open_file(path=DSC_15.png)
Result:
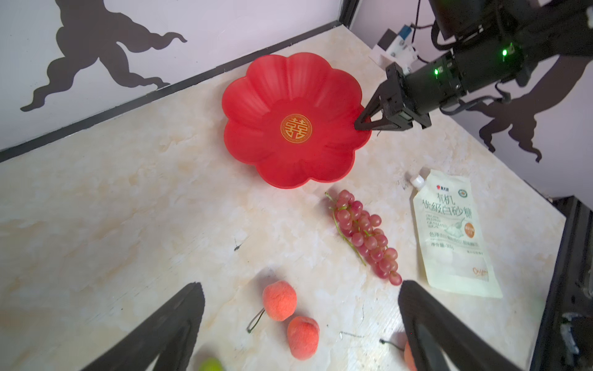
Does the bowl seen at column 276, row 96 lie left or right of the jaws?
Left
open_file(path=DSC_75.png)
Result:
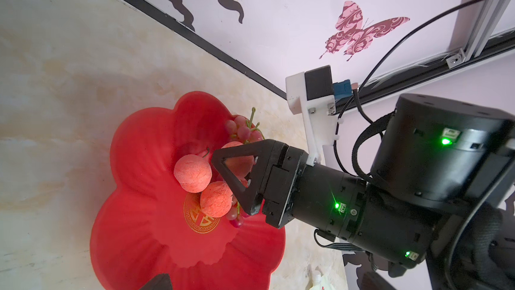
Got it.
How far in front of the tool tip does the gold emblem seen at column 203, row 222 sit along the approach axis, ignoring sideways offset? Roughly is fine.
146 mm
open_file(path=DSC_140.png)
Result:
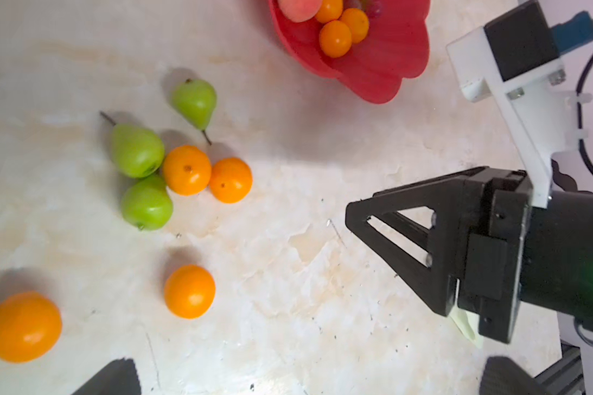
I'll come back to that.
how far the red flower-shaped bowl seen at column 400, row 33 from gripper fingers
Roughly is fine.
385 mm
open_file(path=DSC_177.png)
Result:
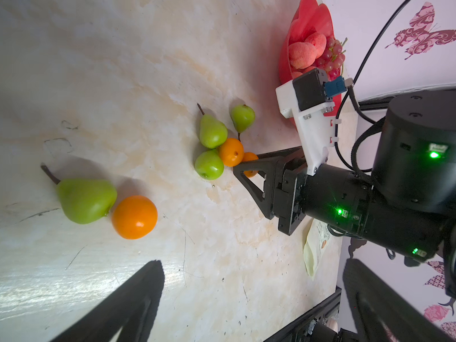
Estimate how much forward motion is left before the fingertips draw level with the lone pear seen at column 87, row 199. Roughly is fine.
43 mm
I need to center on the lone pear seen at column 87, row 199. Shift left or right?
Left
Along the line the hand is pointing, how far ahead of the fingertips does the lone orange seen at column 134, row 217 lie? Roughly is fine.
54 mm
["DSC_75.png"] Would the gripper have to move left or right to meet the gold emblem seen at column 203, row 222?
Left
